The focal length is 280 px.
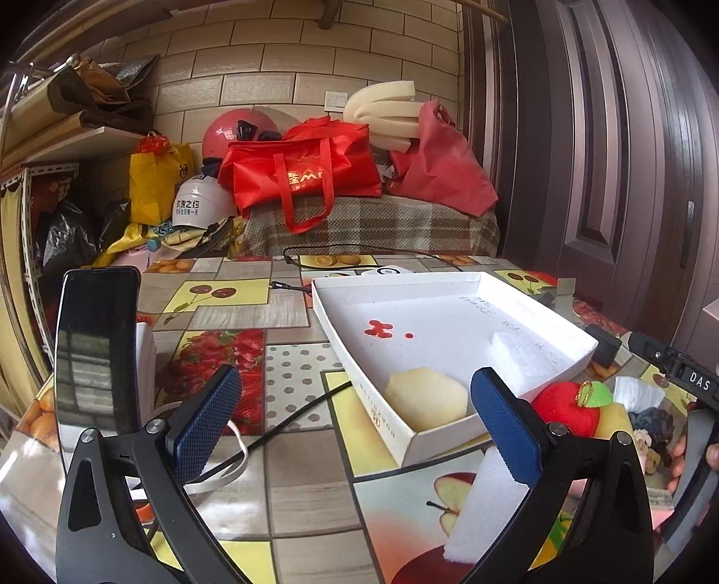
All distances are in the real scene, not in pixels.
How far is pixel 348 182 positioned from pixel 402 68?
671 mm

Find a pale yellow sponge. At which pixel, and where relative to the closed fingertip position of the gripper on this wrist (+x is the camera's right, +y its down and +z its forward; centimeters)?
(427,398), offset (5.2, 4.1, 5.8)

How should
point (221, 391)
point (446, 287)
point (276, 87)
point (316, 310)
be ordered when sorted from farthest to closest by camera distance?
1. point (276, 87)
2. point (446, 287)
3. point (316, 310)
4. point (221, 391)

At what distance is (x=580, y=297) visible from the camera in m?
0.646

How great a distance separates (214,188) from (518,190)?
90.4 centimetres

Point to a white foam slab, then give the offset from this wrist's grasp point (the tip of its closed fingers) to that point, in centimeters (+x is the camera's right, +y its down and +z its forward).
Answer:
[485,507], offset (7.5, 8.9, -1.9)

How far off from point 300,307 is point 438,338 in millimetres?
183

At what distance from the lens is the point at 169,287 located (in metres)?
0.387

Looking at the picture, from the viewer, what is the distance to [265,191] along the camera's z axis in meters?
0.582

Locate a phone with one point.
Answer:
[95,345]

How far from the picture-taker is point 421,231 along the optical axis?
2.351ft

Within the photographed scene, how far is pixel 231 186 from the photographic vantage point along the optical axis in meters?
0.648

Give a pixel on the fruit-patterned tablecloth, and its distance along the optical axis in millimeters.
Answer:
[291,369], 250 millimeters

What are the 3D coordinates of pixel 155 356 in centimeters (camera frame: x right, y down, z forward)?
(-20.7, 6.5, 22.6)

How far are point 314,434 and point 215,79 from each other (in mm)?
1111

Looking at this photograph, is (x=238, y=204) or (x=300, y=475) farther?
(x=238, y=204)

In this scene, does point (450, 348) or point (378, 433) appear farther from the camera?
point (450, 348)

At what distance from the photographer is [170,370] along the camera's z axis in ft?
0.719

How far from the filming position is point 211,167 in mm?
641

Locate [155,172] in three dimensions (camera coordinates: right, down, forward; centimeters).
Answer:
(-54.4, -33.0, 55.2)

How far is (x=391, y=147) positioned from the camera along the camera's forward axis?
75.4 centimetres

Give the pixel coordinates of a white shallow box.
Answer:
(517,292)

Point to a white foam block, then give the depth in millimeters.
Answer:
(522, 354), 252 millimeters
